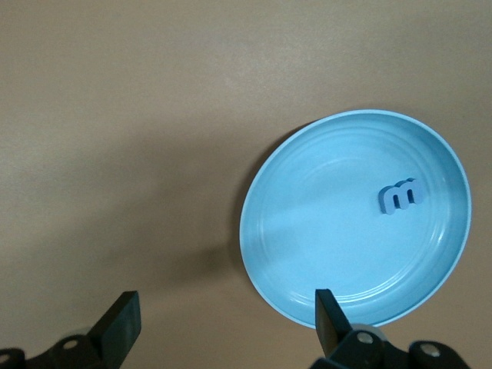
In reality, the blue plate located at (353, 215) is 0.19 m wide.
